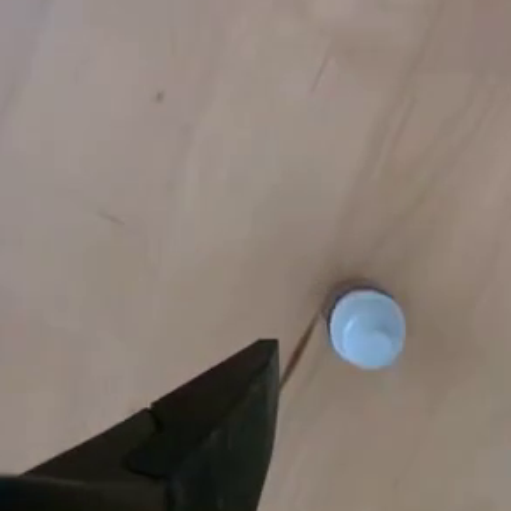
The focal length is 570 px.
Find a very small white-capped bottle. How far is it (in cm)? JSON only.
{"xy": [364, 325], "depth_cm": 13.0}
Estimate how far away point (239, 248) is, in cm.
16.0
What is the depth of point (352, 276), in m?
0.17
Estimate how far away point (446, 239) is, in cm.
16.7
